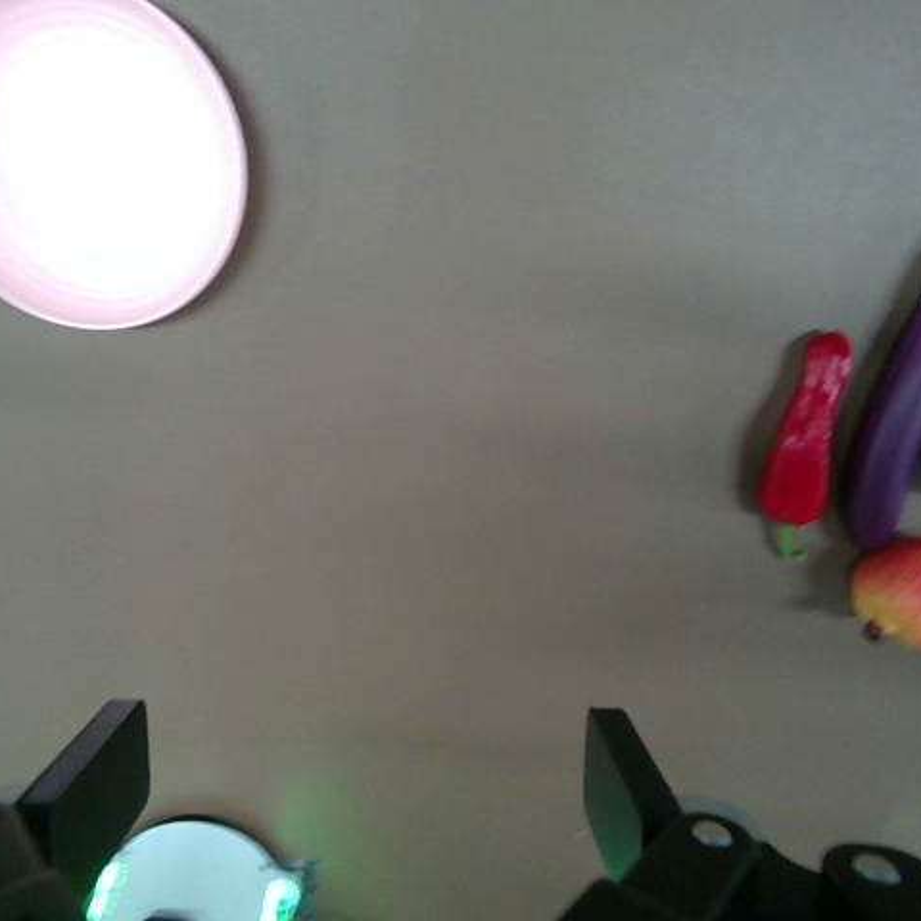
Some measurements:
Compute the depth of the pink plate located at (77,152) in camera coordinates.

Approx. 45.5 cm.

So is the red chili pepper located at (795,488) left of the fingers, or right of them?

Right.

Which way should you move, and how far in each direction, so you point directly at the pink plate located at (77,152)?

Left by 19.8 cm / up by 23.1 cm.

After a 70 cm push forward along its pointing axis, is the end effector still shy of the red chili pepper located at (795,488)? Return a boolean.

False

